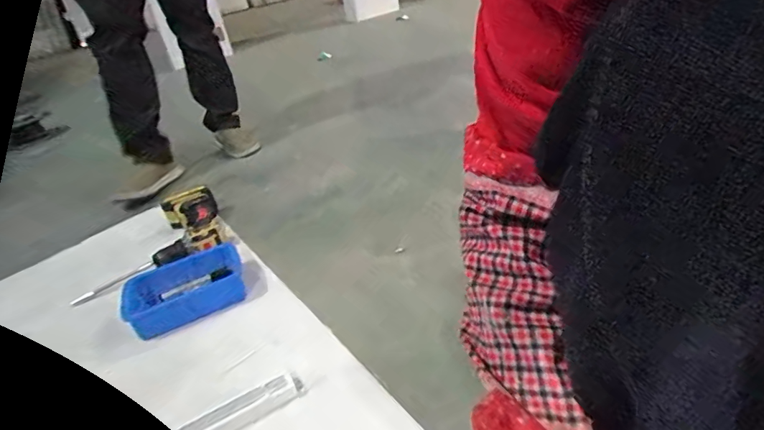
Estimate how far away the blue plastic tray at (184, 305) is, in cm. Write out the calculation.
Opposite edges: (120, 316), (241, 267)
Actual size: about 22.7 cm
Size in the image = sqrt((241 - 120)^2 + (316 - 267)^2) = 131 px
Focal length: about 450 px
Depth = focal length * actual size / size in the image = 450 * 22.7 / 131 = 78.0 cm
